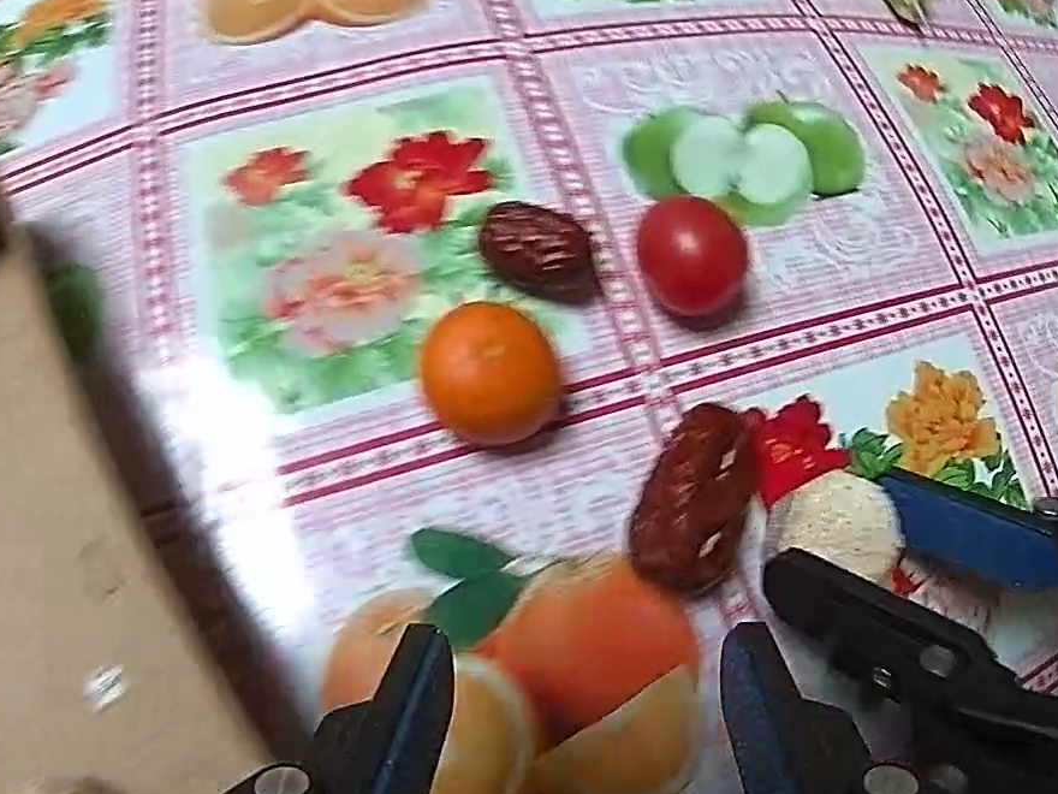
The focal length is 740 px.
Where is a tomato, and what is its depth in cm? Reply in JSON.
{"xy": [691, 252], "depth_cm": 18.0}
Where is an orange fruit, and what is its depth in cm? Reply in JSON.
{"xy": [491, 372], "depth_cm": 16.3}
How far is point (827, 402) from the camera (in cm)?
20.3
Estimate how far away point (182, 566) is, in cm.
15.9
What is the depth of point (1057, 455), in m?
0.216
